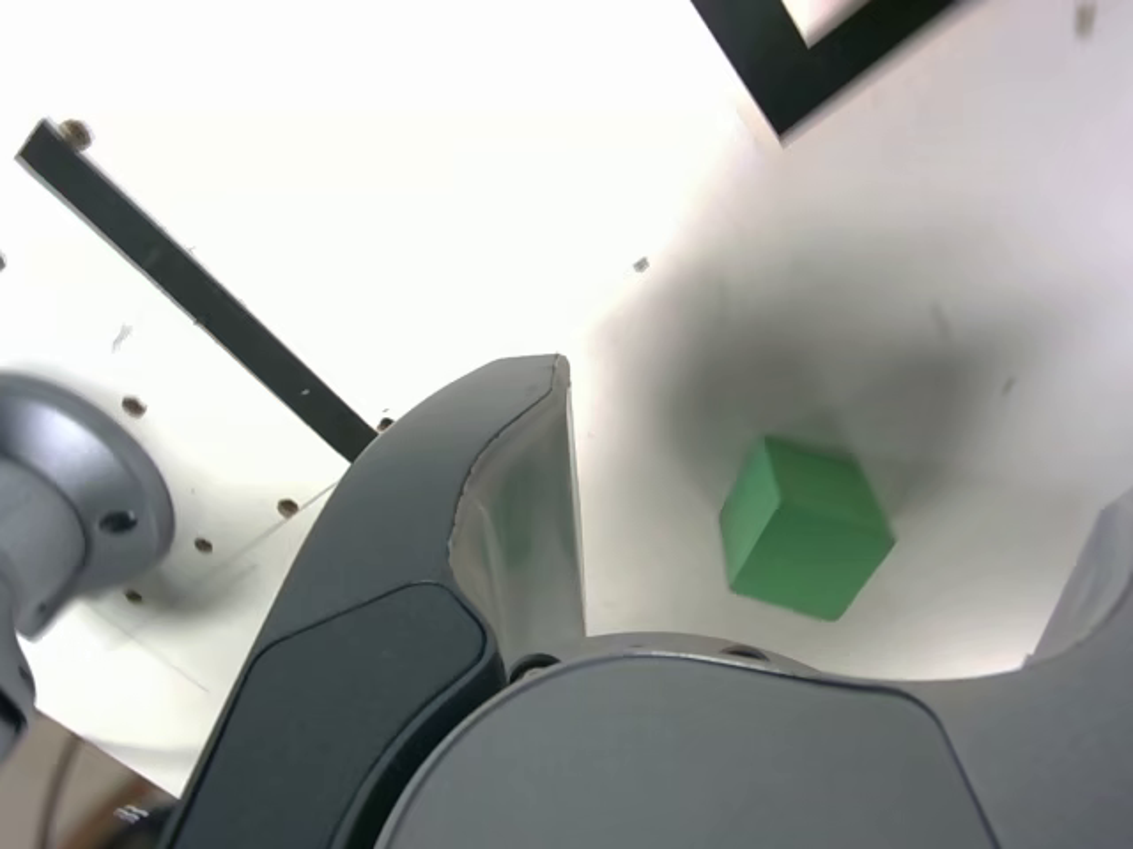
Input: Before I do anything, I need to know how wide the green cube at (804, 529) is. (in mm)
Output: 56mm
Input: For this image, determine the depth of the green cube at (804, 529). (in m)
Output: 0.214m
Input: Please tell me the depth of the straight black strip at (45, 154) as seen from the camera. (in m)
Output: 0.221m
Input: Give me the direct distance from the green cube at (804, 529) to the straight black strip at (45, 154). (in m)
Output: 0.270m
